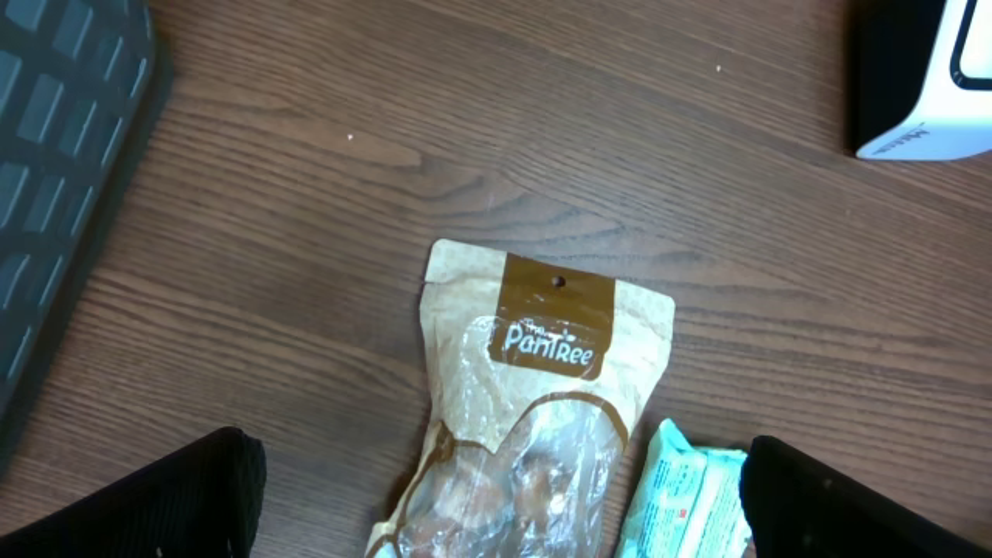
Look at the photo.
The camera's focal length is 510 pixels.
Must the teal packet near 687,524 go left or right to be in the horizontal centre of the picture?
Left
Can you tell me which way the gripper should slide sideways to avoid the PanTree snack pouch near 549,335?
Left
The PanTree snack pouch near 549,335 won't move. To reach it, does the teal packet near 687,524 go up or down in the image?
Up
Would a 20 centimetres advance along the gripper axis leave the fingertips short of the level of the teal packet near 687,524?
No
Can you tell me whether moving the gripper 7 centimetres forward would bring its fingertips beyond the PanTree snack pouch near 549,335?
No
